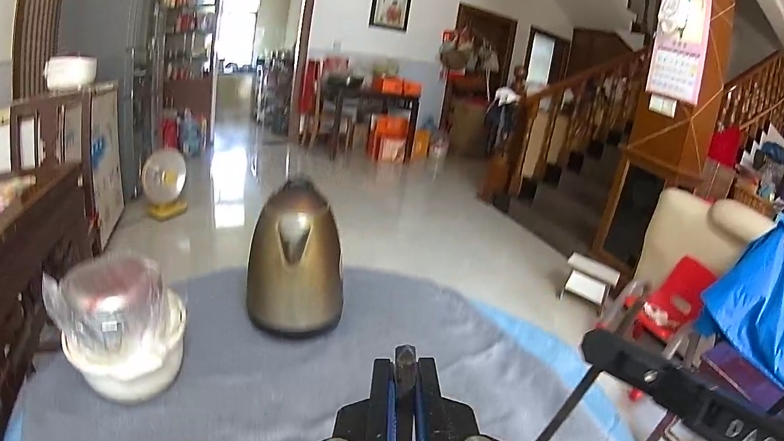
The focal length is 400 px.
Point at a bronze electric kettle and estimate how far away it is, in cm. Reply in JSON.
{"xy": [294, 270], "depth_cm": 52.9}
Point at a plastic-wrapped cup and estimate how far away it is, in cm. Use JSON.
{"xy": [120, 334], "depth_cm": 34.9}
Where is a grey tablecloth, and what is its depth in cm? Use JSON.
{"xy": [202, 438], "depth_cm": 39.0}
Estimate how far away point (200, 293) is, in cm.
63.8
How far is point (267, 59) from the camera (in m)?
4.030
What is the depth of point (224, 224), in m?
2.269
